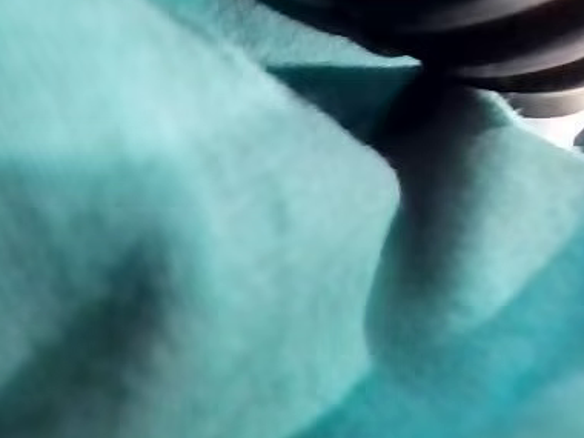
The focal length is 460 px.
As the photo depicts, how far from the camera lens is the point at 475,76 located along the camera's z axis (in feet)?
0.24

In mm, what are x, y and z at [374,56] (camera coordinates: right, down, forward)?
(13, -26, 75)

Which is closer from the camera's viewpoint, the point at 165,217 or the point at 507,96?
the point at 165,217

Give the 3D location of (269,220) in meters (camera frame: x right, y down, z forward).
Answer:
(-0.003, 0.000, 0.054)

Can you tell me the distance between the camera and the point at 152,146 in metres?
0.04

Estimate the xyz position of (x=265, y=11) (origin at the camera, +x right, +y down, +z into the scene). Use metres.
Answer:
(-0.004, -0.031, 0.069)

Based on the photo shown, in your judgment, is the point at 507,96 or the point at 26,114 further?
the point at 507,96

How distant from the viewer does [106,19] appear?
2.26 inches

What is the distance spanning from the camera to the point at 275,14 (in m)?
0.07

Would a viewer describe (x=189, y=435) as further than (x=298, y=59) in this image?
No

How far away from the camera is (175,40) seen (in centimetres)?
6.3

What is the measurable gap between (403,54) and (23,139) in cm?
5.3

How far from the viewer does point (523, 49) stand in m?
0.07

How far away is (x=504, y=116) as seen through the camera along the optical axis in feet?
0.25

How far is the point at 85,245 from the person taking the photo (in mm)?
41

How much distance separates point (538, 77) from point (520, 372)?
44mm

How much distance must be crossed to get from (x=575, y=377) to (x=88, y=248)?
0.185 feet

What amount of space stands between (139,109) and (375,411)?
0.143 feet

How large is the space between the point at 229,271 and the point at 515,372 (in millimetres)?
37

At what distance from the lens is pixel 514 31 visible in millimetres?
63

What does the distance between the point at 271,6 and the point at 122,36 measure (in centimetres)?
2.3
